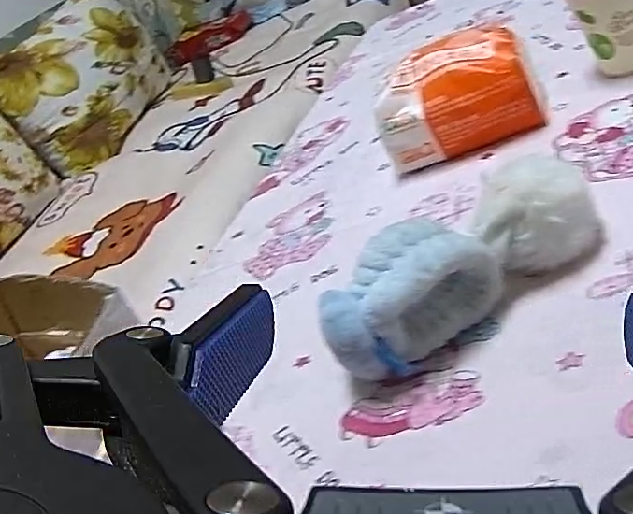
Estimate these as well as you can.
A string stretched from the spot at x=89, y=156 to the spot at x=483, y=358 would measure 1.25 metres.
Seen from the camera, the spot at x=89, y=156 lies at a depth of 1.40 metres.
The depth of the spot at x=576, y=64 is 0.52 metres.
For the spot at x=268, y=16 versus the spot at x=548, y=99, the deeper object is the spot at x=268, y=16.
Relative to the camera, the spot at x=162, y=172 sits at a depth of 1.20 metres.
Seen from the camera, the spot at x=483, y=358 lies at a depth of 0.31 metres.
From the viewpoint of this photo, the spot at x=210, y=11 is 1.92 metres away.
